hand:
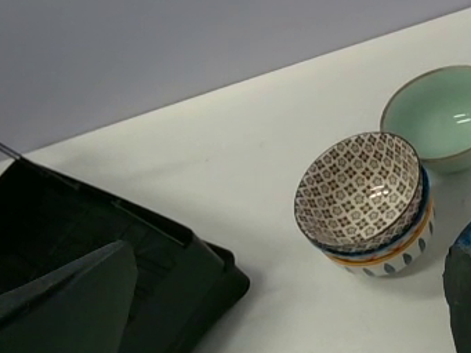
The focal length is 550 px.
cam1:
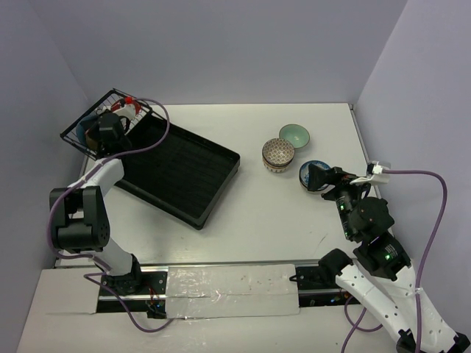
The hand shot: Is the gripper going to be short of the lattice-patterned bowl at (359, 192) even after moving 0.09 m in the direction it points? Yes.
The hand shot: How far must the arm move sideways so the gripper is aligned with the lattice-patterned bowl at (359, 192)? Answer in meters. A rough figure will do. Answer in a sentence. For the fingers to line up with the lattice-patterned bowl at (359, 192), the hand should shift 0.05 m to the right.
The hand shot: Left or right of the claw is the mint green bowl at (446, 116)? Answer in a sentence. Relative to my fingers, the mint green bowl at (446, 116) is on my right.
